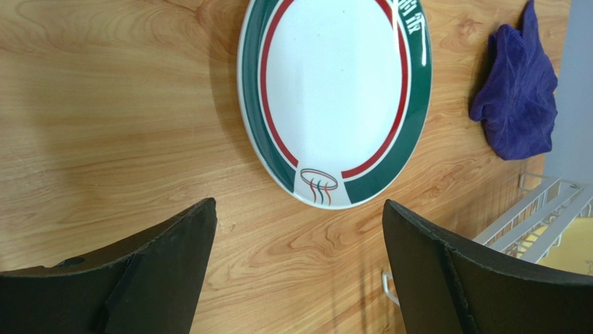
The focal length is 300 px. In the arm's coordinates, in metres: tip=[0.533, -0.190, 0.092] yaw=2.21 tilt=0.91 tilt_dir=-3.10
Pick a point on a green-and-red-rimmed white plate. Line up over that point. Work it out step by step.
Green-and-red-rimmed white plate: at (334, 60)
Where the gripper would land: (234, 179)
Offset right in the image ≈ 0.079 m
Offset up in the image ≈ 0.087 m
Image right, in the arm's axes = (cos(yaw), sin(yaw)) = (cos(2.21), sin(2.21)) = (-0.597, 0.803)
Image up, in the arm's axes = (-sin(yaw), cos(yaw)) = (-0.803, -0.597)
Move = offset right * image right + offset up * image up = 0.079 * (-0.597, 0.803) + 0.087 * (-0.803, -0.597) = (-0.117, 0.011) m
Target = tip + move = (0.533, -0.190) + (-0.117, 0.011) = (0.416, -0.179) m
Length of the move = sqrt((-0.117)^2 + 0.011^2) = 0.118 m
Lined up before moving (within 0.02 m)? 0.118 >= 0.02, so no
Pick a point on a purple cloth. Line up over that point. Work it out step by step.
Purple cloth: at (514, 78)
Where the gripper would land: (234, 179)
Offset right in the image ≈ 0.370 m
Offset up in the image ≈ 0.099 m
Image right, in the arm's axes = (cos(yaw), sin(yaw)) = (cos(2.21), sin(2.21)) = (-0.597, 0.803)
Image up, in the arm's axes = (-sin(yaw), cos(yaw)) = (-0.803, -0.597)
Move = offset right * image right + offset up * image up = 0.370 * (-0.597, 0.803) + 0.099 * (-0.803, -0.597) = (-0.300, 0.238) m
Target = tip + move = (0.533, -0.190) + (-0.300, 0.238) = (0.233, 0.048) m
Length of the move = sqrt((-0.300)^2 + 0.238^2) = 0.383 m
Lined up before moving (within 0.02 m)? 0.383 >= 0.02, so no
